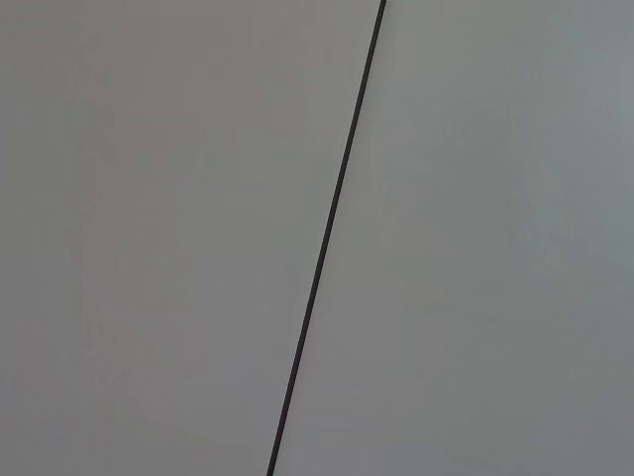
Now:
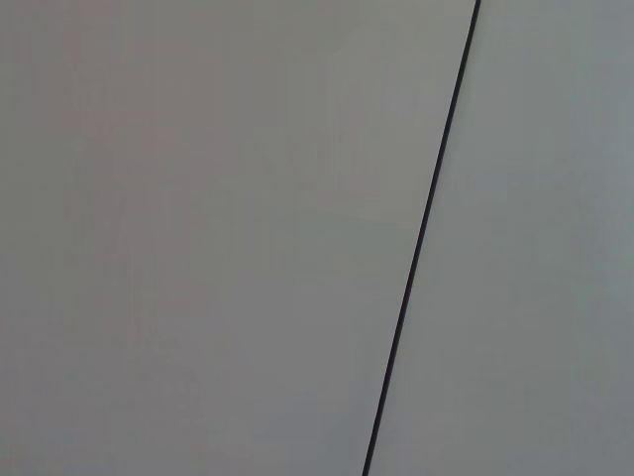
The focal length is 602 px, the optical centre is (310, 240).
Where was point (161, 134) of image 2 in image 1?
[73, 62]
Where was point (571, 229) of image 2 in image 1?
[489, 150]
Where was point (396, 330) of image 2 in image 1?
[318, 255]
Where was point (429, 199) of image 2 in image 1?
[351, 125]
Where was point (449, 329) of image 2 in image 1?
[369, 252]
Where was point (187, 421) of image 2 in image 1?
[108, 350]
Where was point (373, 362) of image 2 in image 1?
[295, 286]
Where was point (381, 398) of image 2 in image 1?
[304, 320]
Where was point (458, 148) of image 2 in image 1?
[379, 72]
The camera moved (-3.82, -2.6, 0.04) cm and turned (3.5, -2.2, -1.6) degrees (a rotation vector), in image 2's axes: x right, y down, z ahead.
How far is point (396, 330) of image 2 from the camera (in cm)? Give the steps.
In image 1: (318, 255)
Lens distortion: small
Corrected for the turn = (318, 255) rotated by (-3.5, 2.2, 1.6) degrees = (340, 292)
Shift in x = 340 − 396 = -56 px
Pixels from centre = 340 − 310 = 30 px
Depth = (focal length × move right − pixels from centre × move ahead) / shift = (602 × (-3.82) − 30 × 0.04) / (-56) = (-2299.64 − 1.2) / (-56) = -2300.84 / (-56) = 41.1 cm
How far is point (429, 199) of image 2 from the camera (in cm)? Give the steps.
In image 1: (351, 125)
Lens distortion: small
Corrected for the turn = (351, 125) rotated by (-3.5, 2.2, 1.6) degrees = (376, 164)
Shift in x = 376 − 429 = -53 px
Pixels from centre = 376 − 310 = 66 px
Depth = (focal length × move right − pixels from centre × move ahead) / shift = (602 × (-3.82) − 66 × 0.04) / (-53) = (-2299.64 − 2.64) / (-53) = -2302.28 / (-53) = 43.4 cm
